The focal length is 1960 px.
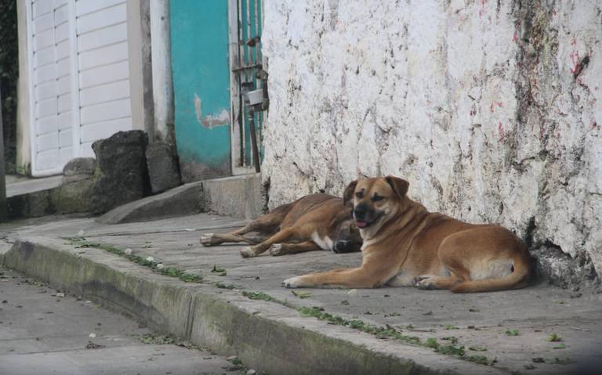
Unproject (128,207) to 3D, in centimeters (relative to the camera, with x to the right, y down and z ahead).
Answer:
(-201, 23, 2287)

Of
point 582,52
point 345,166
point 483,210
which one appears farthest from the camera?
point 345,166

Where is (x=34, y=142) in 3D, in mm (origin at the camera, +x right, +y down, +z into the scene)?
(-4653, -779, 34250)

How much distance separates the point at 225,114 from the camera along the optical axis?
23375 mm

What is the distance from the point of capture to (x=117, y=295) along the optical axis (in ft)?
44.0

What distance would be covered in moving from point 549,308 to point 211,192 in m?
12.6

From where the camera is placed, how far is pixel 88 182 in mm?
25344

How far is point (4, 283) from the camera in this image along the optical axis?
1586 centimetres

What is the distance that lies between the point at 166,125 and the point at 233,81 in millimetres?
2317

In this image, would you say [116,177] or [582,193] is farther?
[116,177]

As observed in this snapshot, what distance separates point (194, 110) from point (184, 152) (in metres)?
0.57

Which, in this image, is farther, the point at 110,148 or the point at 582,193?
the point at 110,148

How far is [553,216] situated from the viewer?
11.3 m

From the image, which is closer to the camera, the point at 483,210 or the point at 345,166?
the point at 483,210

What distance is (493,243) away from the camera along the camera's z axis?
1149cm

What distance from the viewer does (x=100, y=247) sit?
1595 centimetres

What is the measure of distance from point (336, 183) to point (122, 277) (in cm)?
456

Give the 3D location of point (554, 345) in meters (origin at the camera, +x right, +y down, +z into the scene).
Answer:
(1.04, 0.65, 8.09)

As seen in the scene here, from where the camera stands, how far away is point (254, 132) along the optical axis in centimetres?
2172

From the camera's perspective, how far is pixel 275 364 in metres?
9.30

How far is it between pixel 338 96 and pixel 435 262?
513cm

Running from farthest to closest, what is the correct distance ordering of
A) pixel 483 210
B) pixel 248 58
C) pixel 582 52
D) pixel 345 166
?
pixel 248 58, pixel 345 166, pixel 483 210, pixel 582 52

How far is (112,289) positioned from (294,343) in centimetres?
470
